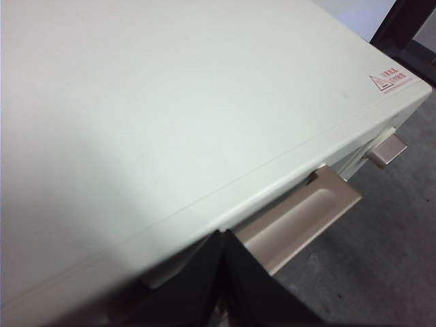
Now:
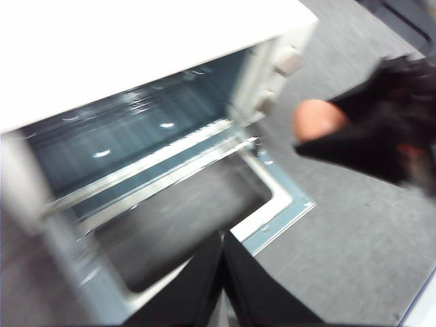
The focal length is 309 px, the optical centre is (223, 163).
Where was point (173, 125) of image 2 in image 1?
hidden
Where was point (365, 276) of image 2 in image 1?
out of view
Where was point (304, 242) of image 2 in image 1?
out of view
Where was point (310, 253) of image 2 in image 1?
out of view
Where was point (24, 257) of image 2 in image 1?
out of view
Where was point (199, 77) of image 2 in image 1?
hidden
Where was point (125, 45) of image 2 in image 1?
[182, 155]
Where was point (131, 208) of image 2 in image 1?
out of view
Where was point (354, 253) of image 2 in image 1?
out of view
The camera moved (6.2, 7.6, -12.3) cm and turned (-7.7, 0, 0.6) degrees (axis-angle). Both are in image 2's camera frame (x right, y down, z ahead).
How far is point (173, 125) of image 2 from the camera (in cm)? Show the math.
Match in image 1: hidden, so can't triangulate
Depth by eye ≈ 45.6 cm
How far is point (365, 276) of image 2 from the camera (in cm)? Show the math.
Match in image 1: out of view, so can't triangulate
Depth by eye ≈ 43.1 cm
